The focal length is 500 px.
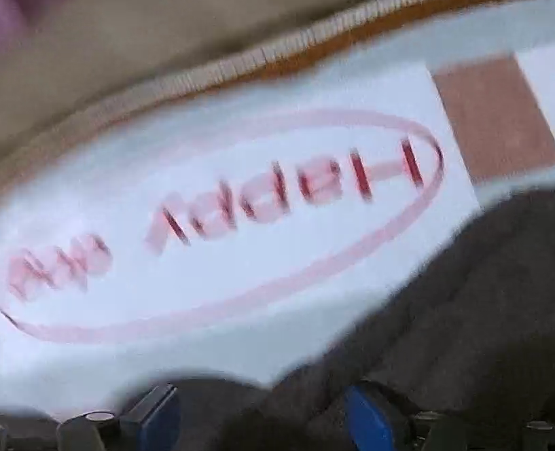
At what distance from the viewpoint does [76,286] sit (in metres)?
0.249

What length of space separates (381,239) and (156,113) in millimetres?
152

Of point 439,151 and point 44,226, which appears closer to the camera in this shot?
point 439,151

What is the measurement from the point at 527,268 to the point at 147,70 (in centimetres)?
23.3

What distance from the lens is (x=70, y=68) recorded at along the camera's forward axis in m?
0.269

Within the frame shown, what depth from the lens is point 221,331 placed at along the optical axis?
20.7 centimetres

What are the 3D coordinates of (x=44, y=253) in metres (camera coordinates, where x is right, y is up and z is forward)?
(-0.134, -0.014, 0.268)

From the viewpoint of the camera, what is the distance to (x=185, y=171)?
252 mm

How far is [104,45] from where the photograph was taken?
25.9 centimetres

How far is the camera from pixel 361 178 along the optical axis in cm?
21.3

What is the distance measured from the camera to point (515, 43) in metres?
0.210

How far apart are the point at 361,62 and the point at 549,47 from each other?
93 mm

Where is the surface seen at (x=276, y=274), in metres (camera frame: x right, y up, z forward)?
(0.000, -0.020, 0.209)

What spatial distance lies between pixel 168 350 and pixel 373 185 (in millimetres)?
113

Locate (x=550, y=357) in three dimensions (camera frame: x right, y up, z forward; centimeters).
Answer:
(8.0, -3.6, 12.7)

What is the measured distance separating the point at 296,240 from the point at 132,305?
0.084 m

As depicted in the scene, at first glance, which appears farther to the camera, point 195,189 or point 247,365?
point 195,189

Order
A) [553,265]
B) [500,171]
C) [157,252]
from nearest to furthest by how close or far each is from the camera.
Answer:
[553,265], [500,171], [157,252]

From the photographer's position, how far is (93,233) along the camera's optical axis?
0.849 feet

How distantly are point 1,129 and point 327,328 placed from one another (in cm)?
25.3

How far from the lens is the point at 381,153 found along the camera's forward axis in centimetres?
21.4

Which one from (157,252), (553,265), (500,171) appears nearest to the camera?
(553,265)
